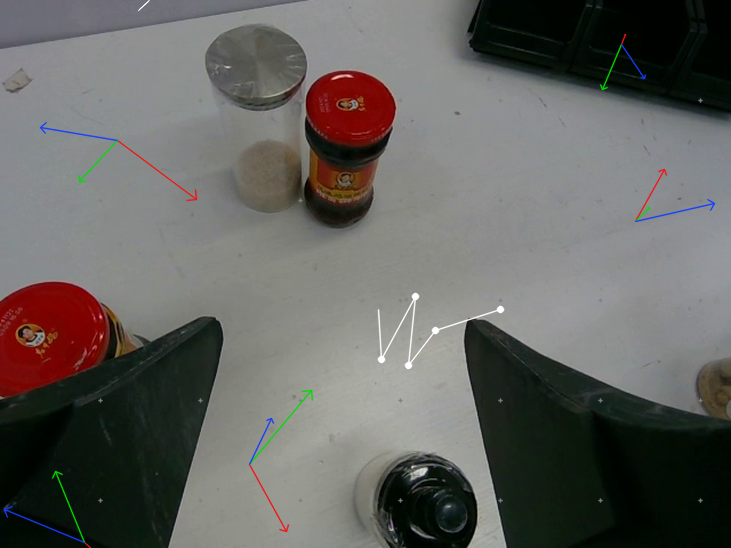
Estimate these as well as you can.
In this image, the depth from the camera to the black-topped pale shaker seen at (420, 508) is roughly nine inches.
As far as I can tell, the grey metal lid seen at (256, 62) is twelve inches from the camera.
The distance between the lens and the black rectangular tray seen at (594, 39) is twenty inches.
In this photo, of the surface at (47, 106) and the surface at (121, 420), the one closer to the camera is the surface at (121, 420).
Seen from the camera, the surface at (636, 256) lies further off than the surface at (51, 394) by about fifteen inches.
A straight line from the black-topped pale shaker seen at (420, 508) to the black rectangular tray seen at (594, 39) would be twenty-one inches long.
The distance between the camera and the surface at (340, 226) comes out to seventeen inches.
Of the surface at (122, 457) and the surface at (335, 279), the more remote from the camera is the surface at (335, 279).
